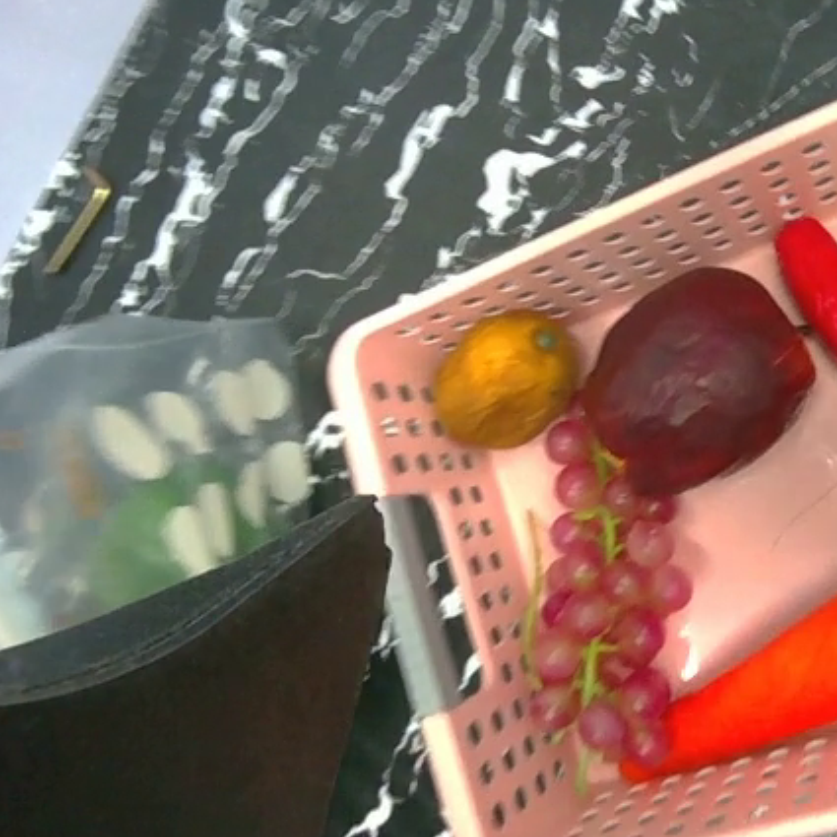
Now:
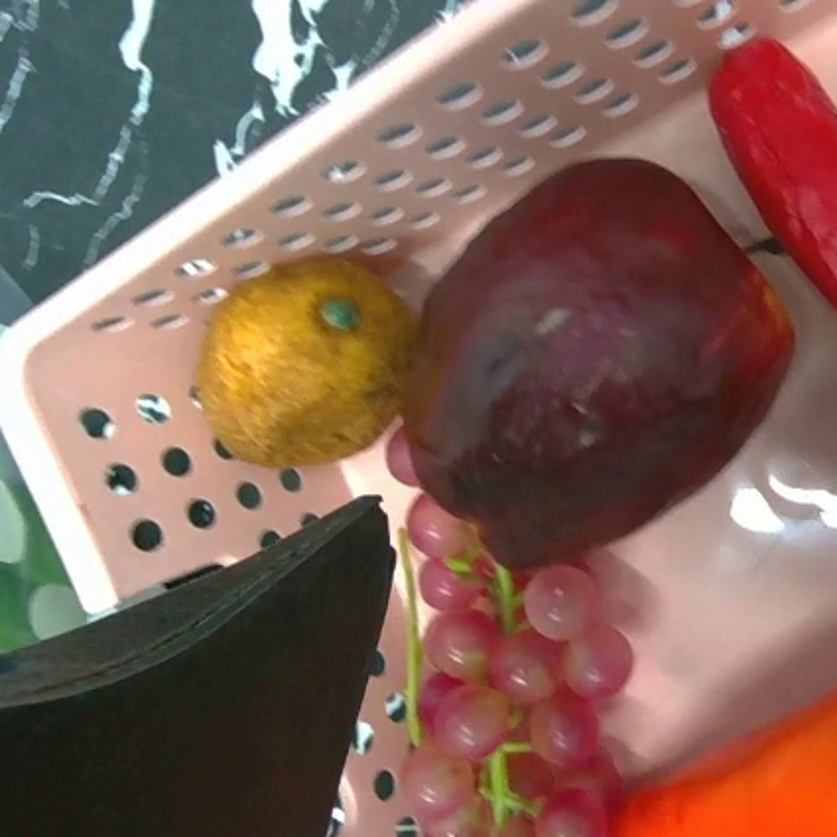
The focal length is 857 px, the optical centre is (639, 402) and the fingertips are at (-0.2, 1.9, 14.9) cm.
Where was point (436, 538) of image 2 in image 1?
[574, 495]
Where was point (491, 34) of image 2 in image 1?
[679, 191]
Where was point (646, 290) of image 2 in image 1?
[743, 329]
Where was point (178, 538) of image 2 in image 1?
[414, 472]
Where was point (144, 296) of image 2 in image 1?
[436, 315]
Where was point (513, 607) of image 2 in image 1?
[617, 547]
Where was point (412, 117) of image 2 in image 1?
[625, 229]
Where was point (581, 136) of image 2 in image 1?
[697, 260]
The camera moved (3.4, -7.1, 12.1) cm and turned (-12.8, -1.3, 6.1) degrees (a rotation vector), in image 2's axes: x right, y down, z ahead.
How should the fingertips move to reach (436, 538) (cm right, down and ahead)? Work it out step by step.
Same point in image 1: (574, 495)
Lens distortion: small
With the camera's turn undone = (574, 495) rotated by (12.8, 1.3, -6.1) degrees = (594, 308)
Parallax in y = 308 − 538 = -230 px
Pixels from centre = 308 − 402 = -94 px
Depth = (focal length × move down − pixels from centre × move ahead) / parallax = (857 × (-7.1) − (-94) × 12.1) / (-230) = (-6084.7 − (-1137.4)) / (-230) = -4947.3 / (-230) = 21.5 cm
Right of the camera = (x − centre x) × depth / focal length = (436 − 639) × 21.5 / 857 = -5.1 cm
Down from the camera = (y − centre y) × depth / focal length = (538 − 402) × 21.5 / 857 = 3.4 cm
Offset = (right, down, depth) − fingertips = (-5.1, 3.4, 21.5) − (-0.2, 1.9, 14.9) = (-4.9, 1.5, 6.6) cm
Would closing now pinch that exact spot? no
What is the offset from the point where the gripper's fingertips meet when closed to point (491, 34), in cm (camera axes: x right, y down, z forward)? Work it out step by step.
Same point in image 1: (679, 191)
Lens distortion: small
With the camera's turn undone = (679, 191) rotated by (12.8, 1.3, -6.1) degrees = (667, -32)
Parallax in x = 667 − 491 = 176 px
Pixels from centre = 667 − 639 = 28 px
Depth = (focal length × move right − pixels from centre × move ahead) / parallax = (857 × 3.4 − 28 × 12.1) / 176 = (2913.8 − 338.8) / 176 = 2575 / 176 = 14.6 cm
Right of the camera = (x − centre x) × depth / focal length = (491 − 639) × 14.6 / 857 = -2.5 cm
Down from the camera = (y − centre y) × depth / focal length = (34 − 402) × 14.6 / 857 = -6.3 cm
Offset = (right, down, depth) − fingertips = (-2.5, -6.3, 14.6) − (-0.2, 1.9, 14.9) = (-2.3, -8.2, -0.3) cm
Would closing now pinch that exact spot? no
